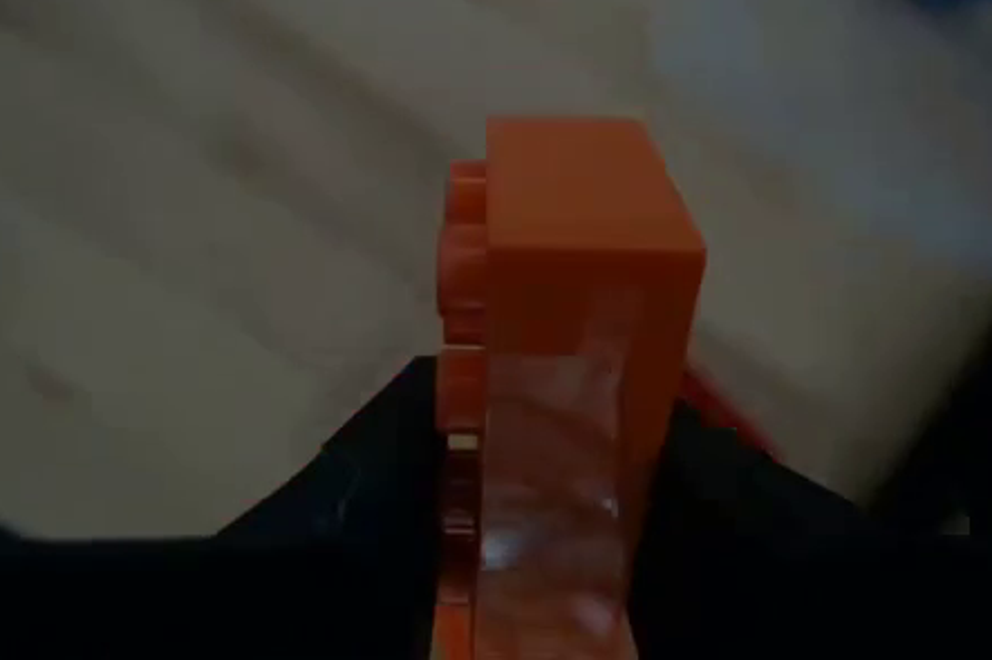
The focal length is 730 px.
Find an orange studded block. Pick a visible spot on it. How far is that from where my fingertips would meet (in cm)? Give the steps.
Where the fingertips would meet: pixel (526, 384), depth ≈ 10.9 cm
Orange studded block: pixel (572, 247), depth ≈ 6.5 cm
Ahead = object depth − fingertip depth = 6.5 − 10.9 = -4.4 cm
Right of the fingertips ≈ 0.0 cm
Down from the fingertips ≈ -2.0 cm
Distance = √(ahead² + right² + down²) = √((-4.4)² + 0.0² + (-2.0)²) = 4.8 cm
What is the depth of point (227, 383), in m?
0.251
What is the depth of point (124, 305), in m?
0.244
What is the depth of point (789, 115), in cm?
25.3
